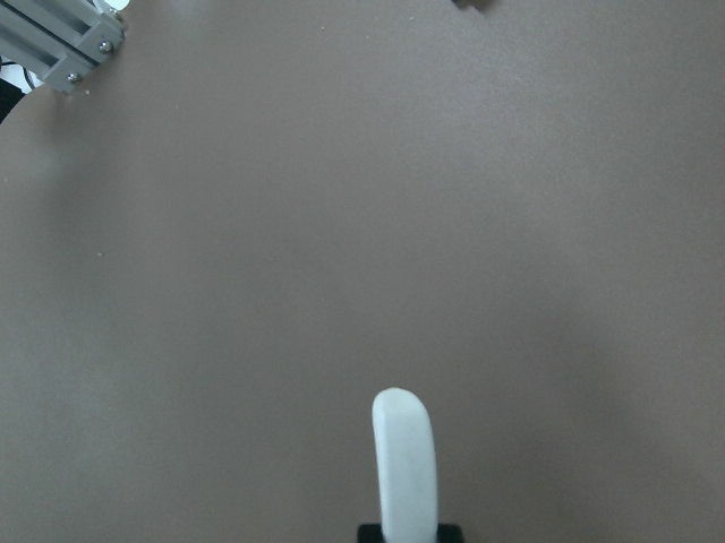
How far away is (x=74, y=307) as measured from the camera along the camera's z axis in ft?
1.18

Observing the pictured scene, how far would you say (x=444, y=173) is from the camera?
0.28 metres

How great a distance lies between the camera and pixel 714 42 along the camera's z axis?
24.6cm

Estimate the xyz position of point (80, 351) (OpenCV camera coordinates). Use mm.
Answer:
(-189, 55, 350)

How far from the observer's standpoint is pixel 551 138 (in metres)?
0.27

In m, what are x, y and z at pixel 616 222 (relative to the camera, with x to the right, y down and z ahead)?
(0.121, -0.023, 0.248)

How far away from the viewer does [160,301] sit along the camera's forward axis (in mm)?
334

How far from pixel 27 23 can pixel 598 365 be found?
15.39 inches

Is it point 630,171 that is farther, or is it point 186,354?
point 186,354

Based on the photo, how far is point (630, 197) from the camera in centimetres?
24.8

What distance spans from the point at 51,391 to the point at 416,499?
1.037 ft

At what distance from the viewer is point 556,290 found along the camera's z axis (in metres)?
0.25

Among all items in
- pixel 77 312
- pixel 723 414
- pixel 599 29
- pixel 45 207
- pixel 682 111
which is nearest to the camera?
pixel 723 414

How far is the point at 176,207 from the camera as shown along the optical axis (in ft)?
1.12

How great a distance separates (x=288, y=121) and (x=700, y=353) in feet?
0.83

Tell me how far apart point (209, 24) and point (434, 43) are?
6.50 inches

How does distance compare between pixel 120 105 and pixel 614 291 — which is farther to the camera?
pixel 120 105

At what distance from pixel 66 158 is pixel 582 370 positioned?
1.231 feet

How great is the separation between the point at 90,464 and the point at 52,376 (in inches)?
2.69

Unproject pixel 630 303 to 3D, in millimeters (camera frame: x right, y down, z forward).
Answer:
(123, 16, 240)

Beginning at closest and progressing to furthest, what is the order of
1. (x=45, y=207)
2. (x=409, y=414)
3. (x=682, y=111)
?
1. (x=409, y=414)
2. (x=682, y=111)
3. (x=45, y=207)

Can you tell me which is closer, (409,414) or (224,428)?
(409,414)

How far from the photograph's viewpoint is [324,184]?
30.7cm
